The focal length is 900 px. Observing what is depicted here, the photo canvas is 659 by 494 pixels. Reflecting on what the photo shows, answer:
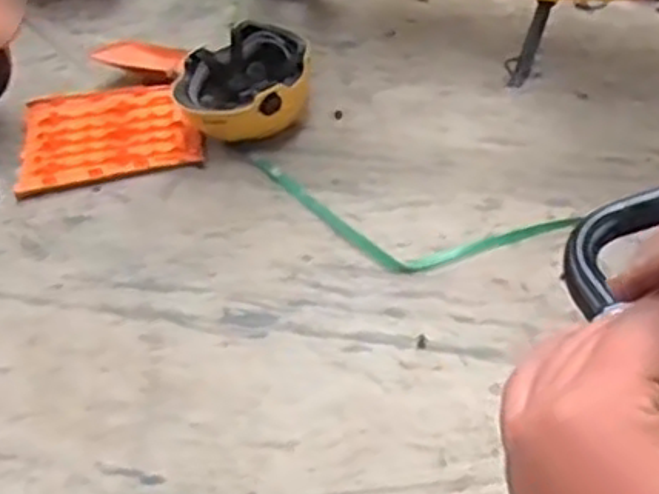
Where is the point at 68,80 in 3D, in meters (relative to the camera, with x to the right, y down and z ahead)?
(-0.537, -0.342, 1.842)

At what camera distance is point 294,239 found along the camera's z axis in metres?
1.393

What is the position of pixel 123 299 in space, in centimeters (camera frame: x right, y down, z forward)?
(-30.7, 7.8, 133.7)

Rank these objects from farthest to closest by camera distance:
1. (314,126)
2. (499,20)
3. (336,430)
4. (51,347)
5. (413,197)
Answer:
(499,20), (314,126), (413,197), (51,347), (336,430)

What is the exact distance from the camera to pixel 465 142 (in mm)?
1541

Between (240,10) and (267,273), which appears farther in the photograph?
(240,10)

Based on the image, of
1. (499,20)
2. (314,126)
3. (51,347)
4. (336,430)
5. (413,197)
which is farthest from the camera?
(499,20)

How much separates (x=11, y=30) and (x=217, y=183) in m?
0.731

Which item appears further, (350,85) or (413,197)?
(350,85)

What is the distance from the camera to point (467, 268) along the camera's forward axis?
1353 millimetres

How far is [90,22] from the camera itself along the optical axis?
2.042 meters

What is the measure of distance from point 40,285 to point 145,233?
180 millimetres

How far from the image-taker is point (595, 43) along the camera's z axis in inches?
69.79

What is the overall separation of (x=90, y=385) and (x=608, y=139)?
0.953m

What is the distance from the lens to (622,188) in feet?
4.675

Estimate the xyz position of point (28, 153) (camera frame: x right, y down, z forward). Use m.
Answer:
(-0.547, -0.171, 1.626)

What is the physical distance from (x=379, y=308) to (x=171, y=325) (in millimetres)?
299

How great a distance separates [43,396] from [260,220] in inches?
16.84

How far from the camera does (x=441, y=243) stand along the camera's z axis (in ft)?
4.506

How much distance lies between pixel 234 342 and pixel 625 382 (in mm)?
999

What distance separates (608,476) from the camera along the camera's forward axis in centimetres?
27.3

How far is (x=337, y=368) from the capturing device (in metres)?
1.217
